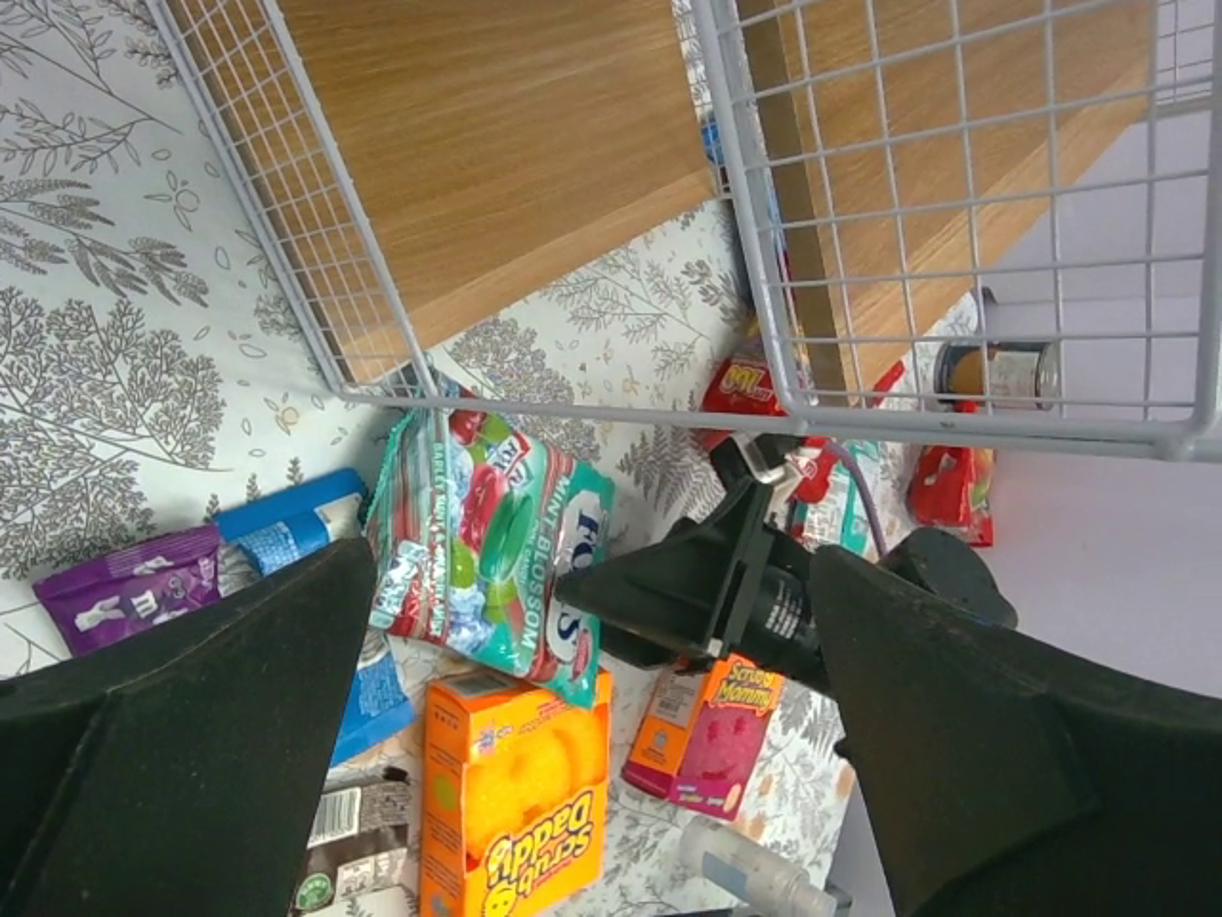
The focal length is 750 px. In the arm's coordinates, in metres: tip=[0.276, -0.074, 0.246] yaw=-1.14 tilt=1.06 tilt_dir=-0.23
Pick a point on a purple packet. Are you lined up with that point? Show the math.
Purple packet: at (104, 600)
Spot straight below the gripper: (183, 465)
Error right in the image ≈ -0.035 m
Error up in the image ≈ -0.047 m
Image right, in the arm's axes = (cos(yaw), sin(yaw)) = (cos(-1.14), sin(-1.14)) = (0.418, -0.909)
Image up, in the arm's axes = (-sin(yaw), cos(yaw)) = (0.909, 0.418)
Move = error right × image right + error up × image up = -0.035 × (0.418, -0.909) + (-0.047) × (0.909, 0.418) = (-0.057, 0.012) m
Goal = tip + move = (0.276, -0.074) + (-0.057, 0.012) = (0.219, -0.062) m
Length of the move = √((-0.057)² + 0.012²) = 0.058 m
Lined up (within 0.02 m)? 0.058 ≥ 0.02, so no
